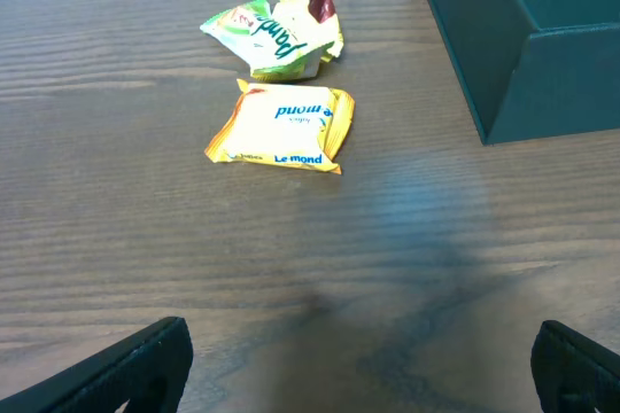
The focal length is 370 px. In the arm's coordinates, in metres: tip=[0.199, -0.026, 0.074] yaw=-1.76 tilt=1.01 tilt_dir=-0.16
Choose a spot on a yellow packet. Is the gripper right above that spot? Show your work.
Yellow packet: at (285, 127)
Spot straight below the gripper: (362, 380)
Gap right in the image ≈ -0.044 m
Gap up in the image ≈ 0.131 m
Image right, in the arm's axes = (cos(yaw), sin(yaw)) = (cos(-1.76), sin(-1.76)) = (-0.188, -0.982)
Image up, in the arm's axes = (-sin(yaw), cos(yaw)) = (0.982, -0.188)
Move = gap right × image right + gap up × image up = -0.044 × (-0.188, -0.982) + 0.131 × (0.982, -0.188) = (0.137, 0.019) m
Goal = tip + move = (0.199, -0.026) + (0.137, 0.019) = (0.336, -0.007) m
Length of the move = √(0.137² + 0.019²) = 0.138 m
Lined up (within 0.02 m)? 0.138 ≥ 0.02, so no
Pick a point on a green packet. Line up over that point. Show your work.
Green packet: at (280, 47)
Spot straight below the gripper: (362, 380)
Gap right in the image ≈ -0.052 m
Gap up in the image ≈ 0.189 m
Image right, in the arm's axes = (cos(yaw), sin(yaw)) = (cos(-1.76), sin(-1.76)) = (-0.188, -0.982)
Image up, in the arm's axes = (-sin(yaw), cos(yaw)) = (0.982, -0.188)
Move = gap right × image right + gap up × image up = -0.052 × (-0.188, -0.982) + 0.189 × (0.982, -0.188) = (0.195, 0.016) m
Goal = tip + move = (0.199, -0.026) + (0.195, 0.016) = (0.394, -0.010) m
Length of the move = √(0.195² + 0.016²) = 0.196 m
Lined up before the move (within 0.02 m)? 0.196 ≥ 0.02, so no
